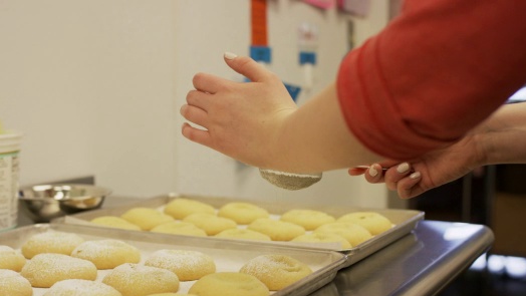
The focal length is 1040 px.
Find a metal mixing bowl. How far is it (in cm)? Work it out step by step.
Pixel: (60, 200)
Edge pixels: (20, 203), (110, 193)
Size in the image = sqrt((110 - 20)^2 + (203 - 193)^2) = 91 px
Actual size: about 14.7 cm
Depth = focal length * actual size / size in the image = 1040 * 14.7 / 91 = 168.0 cm
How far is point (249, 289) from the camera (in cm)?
123.4
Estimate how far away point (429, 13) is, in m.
0.945
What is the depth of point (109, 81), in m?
2.027
